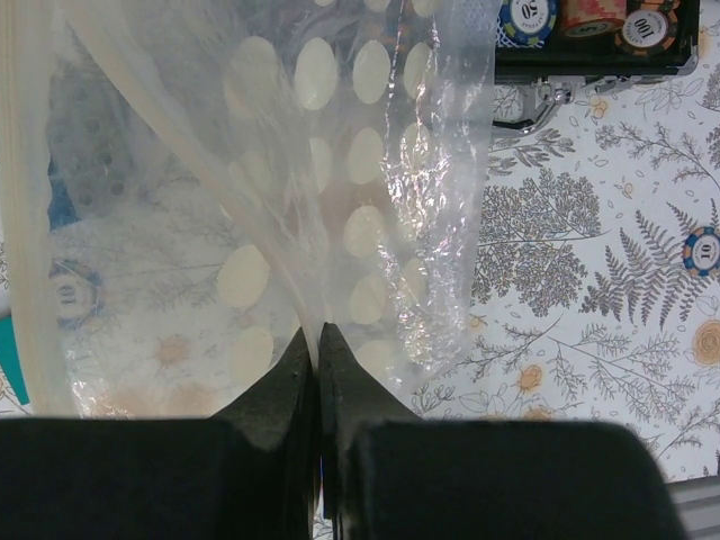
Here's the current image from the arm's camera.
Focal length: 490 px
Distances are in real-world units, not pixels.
Question: How much distance lies between pixel x=351, y=196 and pixel x=613, y=459, point to point? Tell me briefly.
Answer: It comes to 28.5 centimeters.

Question: Is pixel x=351, y=196 nearer to the point the photo was taken from than pixel x=636, y=252?
Answer: yes

Question: What depth would a depth sensor at the camera report for pixel x=339, y=353? Tell me briefly.
Answer: Close to 11.9 centimeters.

